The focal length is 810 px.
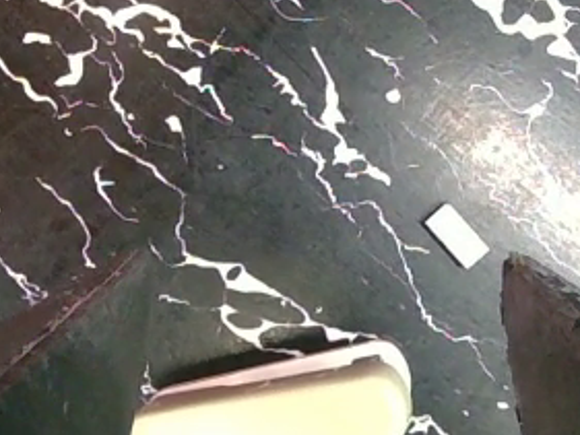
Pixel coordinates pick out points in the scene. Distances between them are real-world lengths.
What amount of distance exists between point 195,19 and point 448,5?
0.105 m

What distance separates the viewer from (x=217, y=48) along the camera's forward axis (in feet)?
1.084

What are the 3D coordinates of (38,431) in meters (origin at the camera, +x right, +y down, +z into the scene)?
(-0.029, 0.025, 0.097)

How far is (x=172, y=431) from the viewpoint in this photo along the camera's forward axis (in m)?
0.296

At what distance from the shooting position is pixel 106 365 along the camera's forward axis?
12.4 cm

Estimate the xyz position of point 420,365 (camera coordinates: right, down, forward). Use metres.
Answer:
(0.053, 0.060, 0.329)

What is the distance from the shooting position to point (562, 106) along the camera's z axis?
32.0cm

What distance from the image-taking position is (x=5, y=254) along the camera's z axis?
0.341 metres

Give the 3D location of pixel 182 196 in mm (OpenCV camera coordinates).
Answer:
(-44, -9, 334)

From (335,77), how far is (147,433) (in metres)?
0.155

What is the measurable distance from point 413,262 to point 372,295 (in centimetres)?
2.1

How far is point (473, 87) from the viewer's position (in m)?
0.322

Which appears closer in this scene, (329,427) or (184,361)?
(329,427)

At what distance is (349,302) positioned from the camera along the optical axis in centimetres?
33.0

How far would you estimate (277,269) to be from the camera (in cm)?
33.2

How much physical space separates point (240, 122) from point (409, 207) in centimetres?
7.7

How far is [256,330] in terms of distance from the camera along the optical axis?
1.095 feet

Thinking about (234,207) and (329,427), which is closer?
(329,427)

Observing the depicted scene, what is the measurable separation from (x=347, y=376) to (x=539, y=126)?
0.129 meters

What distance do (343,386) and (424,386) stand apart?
6.4 cm

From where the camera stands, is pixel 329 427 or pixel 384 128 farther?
pixel 384 128
